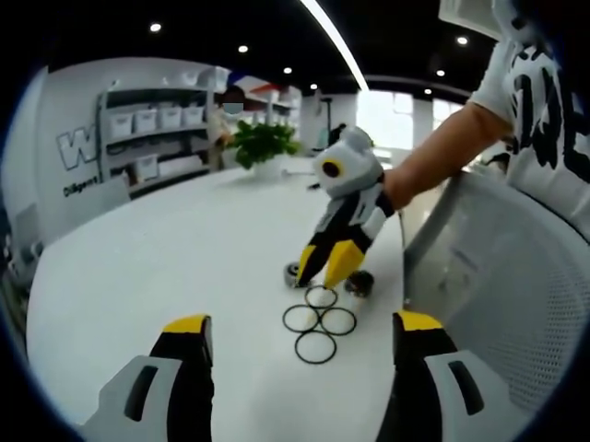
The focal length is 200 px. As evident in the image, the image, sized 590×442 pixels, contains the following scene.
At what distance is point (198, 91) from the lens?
1783 mm

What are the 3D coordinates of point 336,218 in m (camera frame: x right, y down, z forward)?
(0.046, -0.010, 0.245)

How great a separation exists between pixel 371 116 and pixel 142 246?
206.31 inches

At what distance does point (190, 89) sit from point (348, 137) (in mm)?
2504

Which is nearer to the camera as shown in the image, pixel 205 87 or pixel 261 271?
pixel 261 271

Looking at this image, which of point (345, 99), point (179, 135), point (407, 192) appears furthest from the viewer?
point (345, 99)

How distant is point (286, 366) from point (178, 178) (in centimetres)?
276.4

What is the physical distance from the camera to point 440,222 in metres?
0.280

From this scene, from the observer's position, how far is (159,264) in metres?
0.301

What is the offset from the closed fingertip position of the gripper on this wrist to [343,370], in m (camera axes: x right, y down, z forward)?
(0.039, 0.082, 0.034)

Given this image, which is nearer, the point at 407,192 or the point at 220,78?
the point at 407,192

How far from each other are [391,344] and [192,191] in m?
0.918

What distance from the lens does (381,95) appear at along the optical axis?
12.712 feet

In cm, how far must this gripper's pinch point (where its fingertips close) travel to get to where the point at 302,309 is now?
12.1

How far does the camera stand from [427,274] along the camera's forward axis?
10.51 inches

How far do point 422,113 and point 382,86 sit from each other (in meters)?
1.250

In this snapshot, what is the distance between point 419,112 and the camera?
3.616m

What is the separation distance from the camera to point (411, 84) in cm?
338.2

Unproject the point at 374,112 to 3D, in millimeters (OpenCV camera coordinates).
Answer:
(1911, -2883, 4110)

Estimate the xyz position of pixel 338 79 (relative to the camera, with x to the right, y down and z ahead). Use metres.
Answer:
(0.975, -3.626, 3.782)

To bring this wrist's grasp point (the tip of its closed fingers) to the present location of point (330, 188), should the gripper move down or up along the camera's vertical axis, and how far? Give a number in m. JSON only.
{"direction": "up", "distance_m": 0.109}

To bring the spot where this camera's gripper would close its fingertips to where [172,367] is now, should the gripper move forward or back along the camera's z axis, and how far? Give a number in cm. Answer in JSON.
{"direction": "back", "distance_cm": 6.5}

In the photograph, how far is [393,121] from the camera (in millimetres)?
3988

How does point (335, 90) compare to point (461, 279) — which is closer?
point (461, 279)

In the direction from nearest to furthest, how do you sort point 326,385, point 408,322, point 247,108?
1. point 408,322
2. point 326,385
3. point 247,108

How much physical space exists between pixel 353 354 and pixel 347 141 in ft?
0.798

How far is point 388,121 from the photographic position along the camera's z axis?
4042 millimetres
